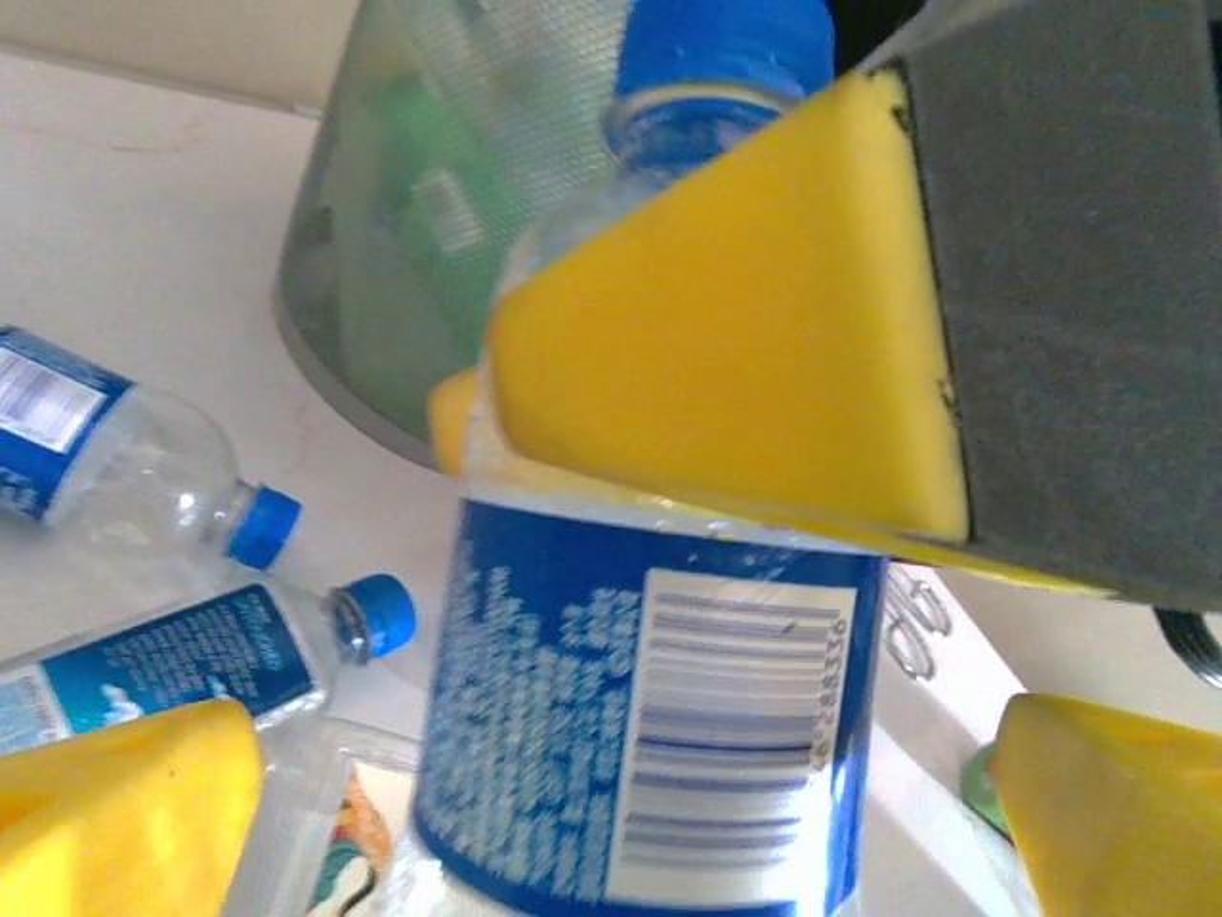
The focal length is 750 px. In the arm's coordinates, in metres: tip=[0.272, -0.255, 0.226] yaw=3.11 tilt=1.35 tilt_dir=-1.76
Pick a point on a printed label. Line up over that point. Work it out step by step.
Printed label: at (58, 396)
Going straight down, the gripper lands at: (624, 737)
Offset right in the picture ≈ -0.121 m
Offset up in the picture ≈ 0.147 m
Picture right, in the arm's axes = (cos(yaw), sin(yaw)) = (cos(3.11), sin(3.11)) = (-1.000, 0.032)
Picture up, in the arm's axes = (-sin(yaw), cos(yaw)) = (-0.032, -1.000)
Move = offset right × picture right + offset up × picture up = -0.121 × (-1.000, 0.032) + 0.147 × (-0.032, -1.000) = (0.116, -0.151) m
Target = tip + move = (0.272, -0.255) + (0.116, -0.151) = (0.388, -0.406) m
Length of the move = √(0.116² + (-0.151)²) = 0.190 m
Lined up before the move (within 0.02 m)? 0.190 ≥ 0.02, so no
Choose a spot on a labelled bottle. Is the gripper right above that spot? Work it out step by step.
Labelled bottle: at (111, 463)
Going straight down, the gripper lands at: (624, 737)
Offset right in the picture ≈ -0.098 m
Offset up in the picture ≈ 0.137 m
Picture right, in the arm's axes = (cos(yaw), sin(yaw)) = (cos(3.11), sin(3.11)) = (-1.000, 0.032)
Picture up, in the arm's axes = (-sin(yaw), cos(yaw)) = (-0.032, -1.000)
Move = offset right × picture right + offset up × picture up = -0.098 × (-1.000, 0.032) + 0.137 × (-0.032, -1.000) = (0.094, -0.140) m
Target = tip + move = (0.272, -0.255) + (0.094, -0.140) = (0.366, -0.395) m
Length of the move = √(0.094² + (-0.140)²) = 0.169 m
Lined up (within 0.02 m)? 0.169 ≥ 0.02, so no
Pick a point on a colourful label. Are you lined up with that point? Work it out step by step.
Colourful label: at (222, 648)
Going straight down, the gripper lands at: (624, 737)
Offset right in the picture ≈ -0.043 m
Offset up in the picture ≈ 0.084 m
Picture right, in the arm's axes = (cos(yaw), sin(yaw)) = (cos(3.11), sin(3.11)) = (-1.000, 0.032)
Picture up, in the arm's axes = (-sin(yaw), cos(yaw)) = (-0.032, -1.000)
Move = offset right × picture right + offset up × picture up = -0.043 × (-1.000, 0.032) + 0.084 × (-0.032, -1.000) = (0.040, -0.085) m
Target = tip + move = (0.272, -0.255) + (0.040, -0.085) = (0.312, -0.340) m
Length of the move = √(0.040² + (-0.085)²) = 0.094 m
Lined up (within 0.02 m)? 0.094 ≥ 0.02, so no
